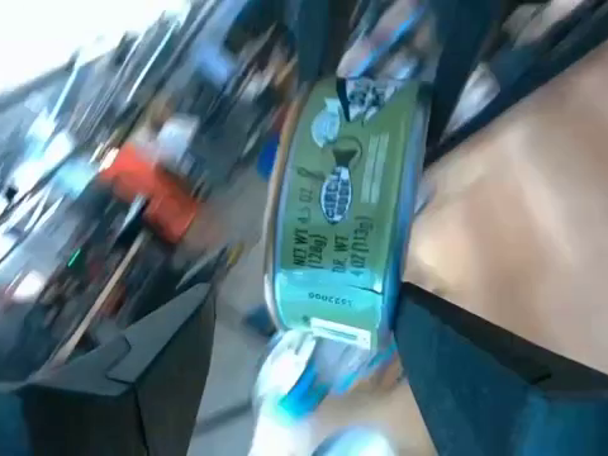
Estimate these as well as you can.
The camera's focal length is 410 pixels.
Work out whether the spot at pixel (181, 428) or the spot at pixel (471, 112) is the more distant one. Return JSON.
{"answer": "spot at pixel (471, 112)"}
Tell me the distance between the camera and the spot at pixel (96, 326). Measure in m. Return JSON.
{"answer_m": 3.48}
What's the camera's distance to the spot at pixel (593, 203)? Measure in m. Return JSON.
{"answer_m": 0.35}
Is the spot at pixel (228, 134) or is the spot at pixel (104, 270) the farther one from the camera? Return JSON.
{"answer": "spot at pixel (228, 134)"}
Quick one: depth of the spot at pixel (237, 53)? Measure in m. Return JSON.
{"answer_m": 4.42}
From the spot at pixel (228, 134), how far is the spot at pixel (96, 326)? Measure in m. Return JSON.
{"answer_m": 2.50}
